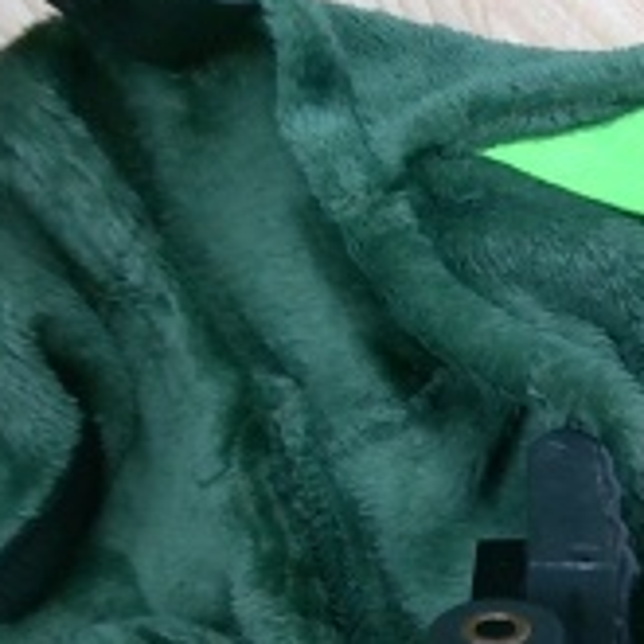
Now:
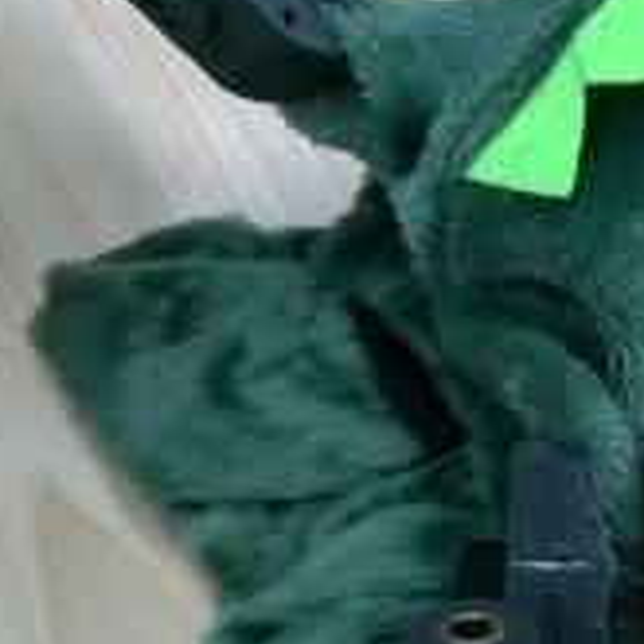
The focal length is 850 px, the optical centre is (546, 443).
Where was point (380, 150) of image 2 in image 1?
moved
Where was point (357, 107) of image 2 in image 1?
moved
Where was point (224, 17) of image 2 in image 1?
moved
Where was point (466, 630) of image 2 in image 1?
on the gripper
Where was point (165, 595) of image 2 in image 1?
out of view
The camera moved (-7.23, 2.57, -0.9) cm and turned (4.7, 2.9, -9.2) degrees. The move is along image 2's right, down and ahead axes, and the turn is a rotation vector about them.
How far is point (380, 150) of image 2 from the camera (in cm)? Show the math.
In image 1: it moved, so can't triangulate
Depth by eye ≈ 13.7 cm
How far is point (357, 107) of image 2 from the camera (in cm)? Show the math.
In image 1: it moved, so can't triangulate
Depth by eye ≈ 14.0 cm
